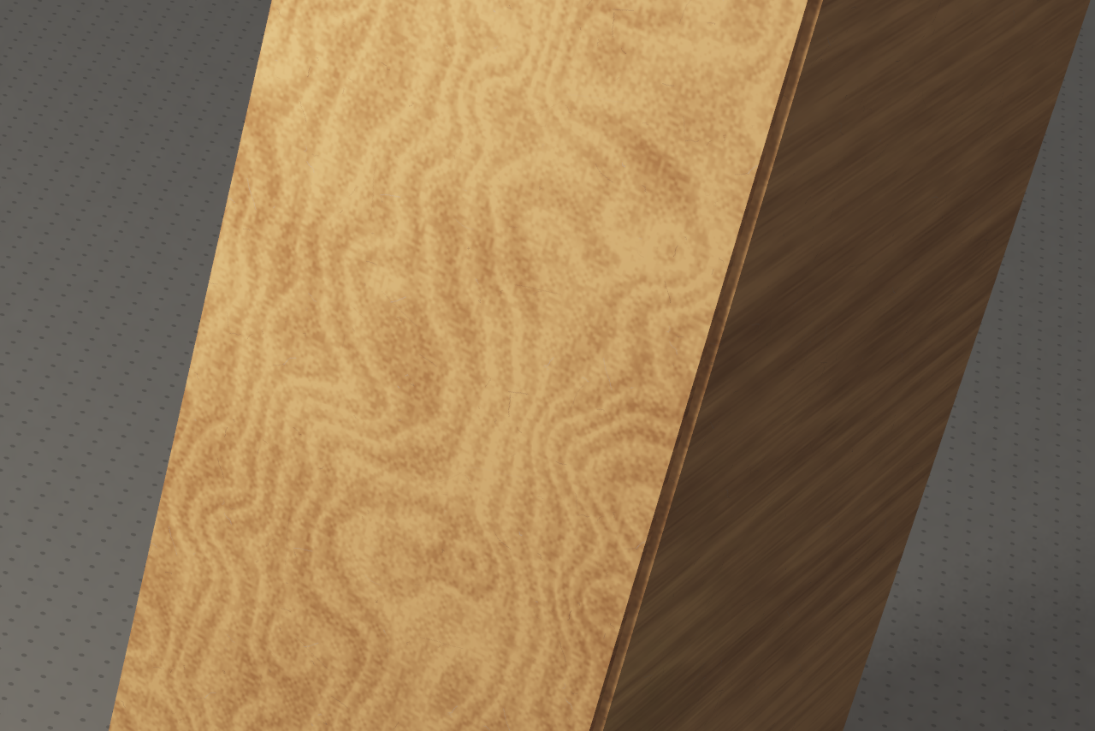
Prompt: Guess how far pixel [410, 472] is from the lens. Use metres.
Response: About 1.31 meters.

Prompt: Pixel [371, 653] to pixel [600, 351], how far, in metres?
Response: About 0.16 meters.

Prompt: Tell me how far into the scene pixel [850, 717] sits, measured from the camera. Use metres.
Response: About 1.87 meters.

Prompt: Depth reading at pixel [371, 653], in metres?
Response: About 1.35 meters.

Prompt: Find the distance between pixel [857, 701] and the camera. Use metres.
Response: About 1.88 meters.

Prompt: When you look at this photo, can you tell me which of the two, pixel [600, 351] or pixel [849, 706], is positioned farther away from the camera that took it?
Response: Pixel [849, 706].

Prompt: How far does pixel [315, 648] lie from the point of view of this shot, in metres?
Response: About 1.36 meters.

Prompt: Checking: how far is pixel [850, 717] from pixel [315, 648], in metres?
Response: About 0.56 meters.

